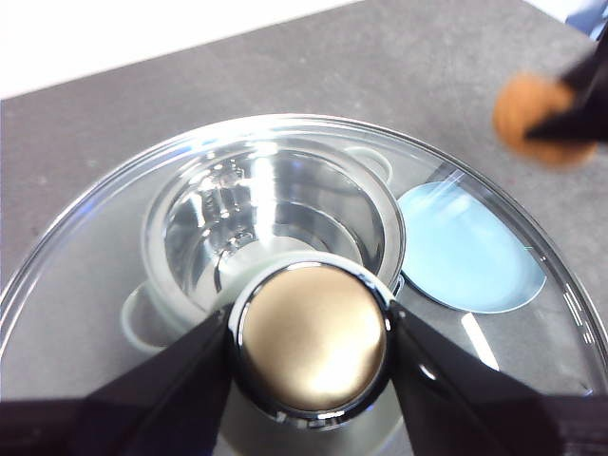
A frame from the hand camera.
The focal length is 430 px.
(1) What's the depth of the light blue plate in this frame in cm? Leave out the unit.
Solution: 54.4
